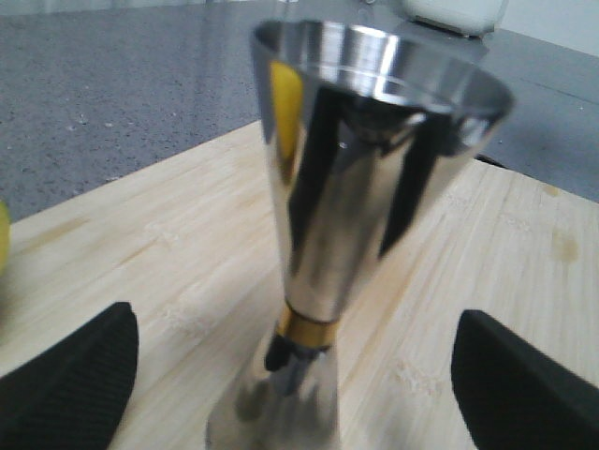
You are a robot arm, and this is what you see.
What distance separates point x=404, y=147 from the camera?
Point x=404, y=147 sits about 2.7 inches away.
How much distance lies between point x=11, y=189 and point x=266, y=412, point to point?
Best guess: 7.8 inches.
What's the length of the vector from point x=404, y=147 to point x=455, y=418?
About 5.0 inches, straight-line.
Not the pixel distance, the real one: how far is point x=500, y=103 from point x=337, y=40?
About 1.4 inches apart.
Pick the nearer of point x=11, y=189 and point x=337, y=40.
Looks like point x=337, y=40.
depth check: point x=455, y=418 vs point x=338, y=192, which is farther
Point x=455, y=418 lies farther out.
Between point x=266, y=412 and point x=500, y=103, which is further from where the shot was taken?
Point x=266, y=412, I'd say.
